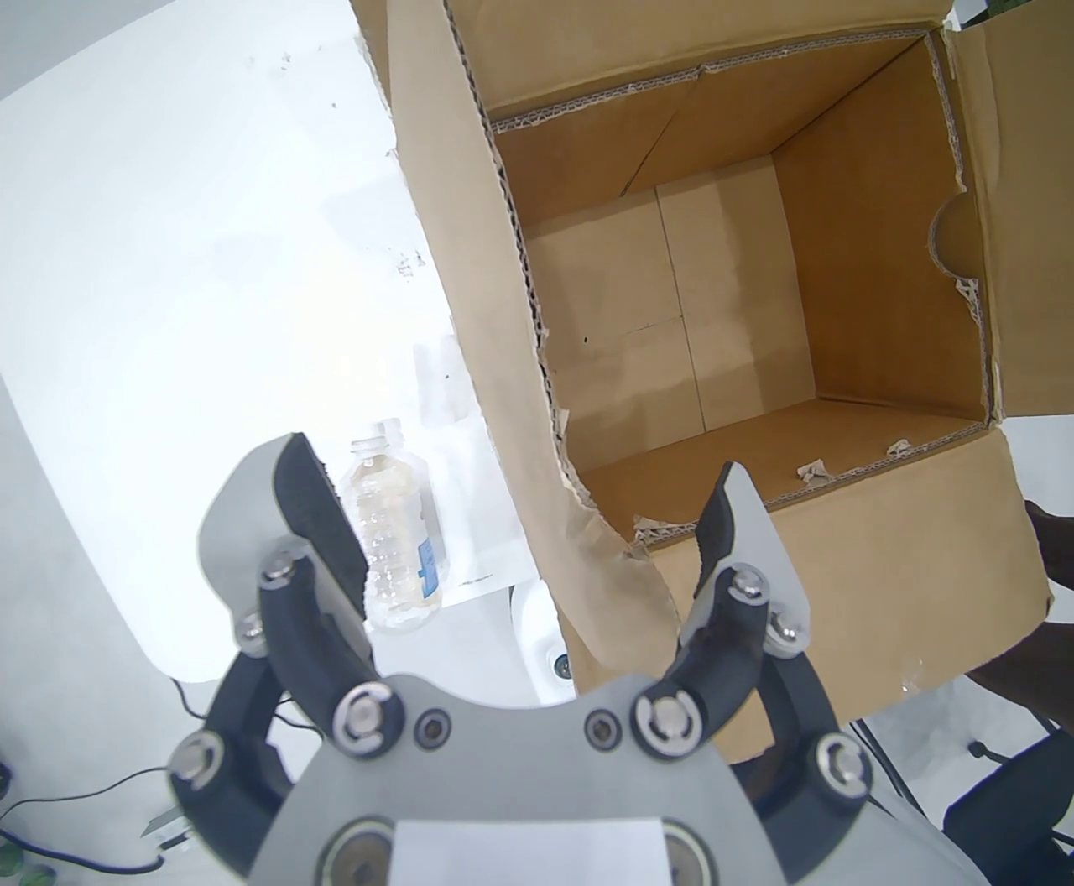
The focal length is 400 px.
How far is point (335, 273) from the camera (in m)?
0.342
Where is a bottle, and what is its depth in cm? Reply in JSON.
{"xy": [382, 493], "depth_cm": 36.9}
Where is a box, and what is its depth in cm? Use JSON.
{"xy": [774, 235], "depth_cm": 35.2}
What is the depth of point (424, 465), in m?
0.377
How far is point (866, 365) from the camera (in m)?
0.310
